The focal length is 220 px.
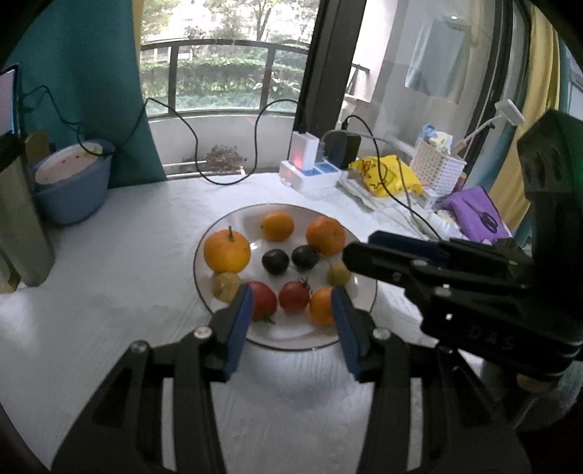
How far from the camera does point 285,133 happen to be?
69.53 inches

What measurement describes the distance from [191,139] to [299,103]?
142.2 cm

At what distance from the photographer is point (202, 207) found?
0.940ft

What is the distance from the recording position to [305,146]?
13.05 inches

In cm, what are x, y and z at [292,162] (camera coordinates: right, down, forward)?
(0.4, -12.5, 37.2)

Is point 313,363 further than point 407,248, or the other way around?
point 313,363

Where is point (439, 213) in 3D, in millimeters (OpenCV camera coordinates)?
(285, -42, 355)

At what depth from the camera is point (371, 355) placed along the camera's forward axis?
0.072 metres

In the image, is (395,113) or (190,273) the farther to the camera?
(395,113)

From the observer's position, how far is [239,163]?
60.33 inches

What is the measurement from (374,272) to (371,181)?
0.903ft

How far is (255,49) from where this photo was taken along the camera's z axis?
1275mm

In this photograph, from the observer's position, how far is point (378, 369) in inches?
2.57

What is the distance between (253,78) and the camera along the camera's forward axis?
1.466 m

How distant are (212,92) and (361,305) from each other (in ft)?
5.998

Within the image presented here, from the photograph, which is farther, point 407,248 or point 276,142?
point 276,142

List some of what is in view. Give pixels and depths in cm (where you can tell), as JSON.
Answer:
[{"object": "white plate", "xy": [292, 337], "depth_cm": 17.0}, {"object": "blue basin", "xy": [69, 182]}]

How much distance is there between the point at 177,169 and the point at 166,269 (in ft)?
5.494
